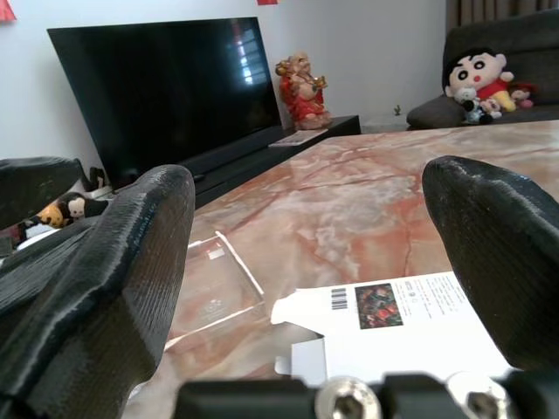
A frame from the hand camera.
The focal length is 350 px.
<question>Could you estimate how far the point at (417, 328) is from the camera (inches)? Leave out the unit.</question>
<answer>9.2</answer>
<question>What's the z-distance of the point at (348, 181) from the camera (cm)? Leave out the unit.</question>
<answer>61.6</answer>
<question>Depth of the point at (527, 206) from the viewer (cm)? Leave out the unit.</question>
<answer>6.4</answer>
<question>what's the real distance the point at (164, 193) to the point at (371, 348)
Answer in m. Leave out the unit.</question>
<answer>0.201</answer>
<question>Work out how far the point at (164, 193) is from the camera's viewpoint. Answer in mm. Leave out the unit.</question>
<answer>77</answer>
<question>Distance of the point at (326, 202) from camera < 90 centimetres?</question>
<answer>yes</answer>
